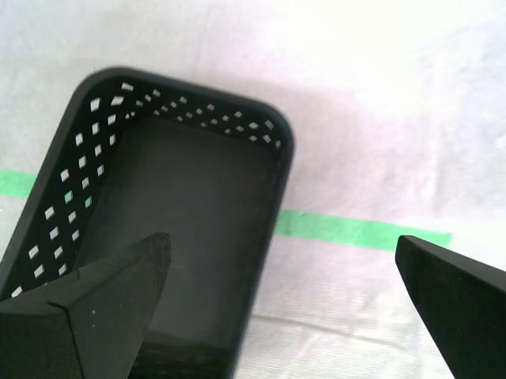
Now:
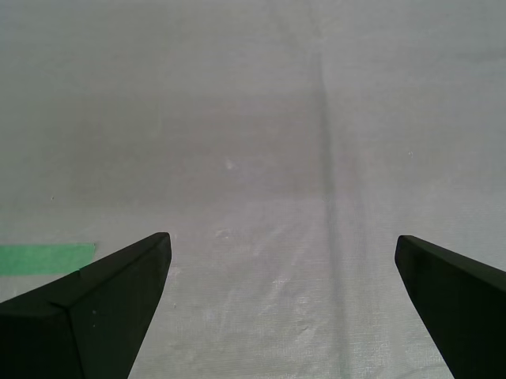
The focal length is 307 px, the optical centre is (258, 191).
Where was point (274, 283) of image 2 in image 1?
out of view
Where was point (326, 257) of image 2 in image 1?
out of view
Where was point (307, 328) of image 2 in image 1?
out of view
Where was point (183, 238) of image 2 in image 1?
out of view
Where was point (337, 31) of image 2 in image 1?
out of view
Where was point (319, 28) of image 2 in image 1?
out of view
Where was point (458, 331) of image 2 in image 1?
on the gripper
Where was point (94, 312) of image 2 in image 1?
on the gripper
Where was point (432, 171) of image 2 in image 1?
out of view
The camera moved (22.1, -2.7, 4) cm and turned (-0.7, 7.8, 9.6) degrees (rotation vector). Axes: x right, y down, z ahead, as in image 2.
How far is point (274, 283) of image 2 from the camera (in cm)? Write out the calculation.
Match in image 1: out of view, so can't triangulate
Depth by eye ≈ 20.5 cm
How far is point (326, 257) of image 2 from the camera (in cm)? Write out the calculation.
Match in image 1: out of view, so can't triangulate
Depth by eye ≈ 21.1 cm
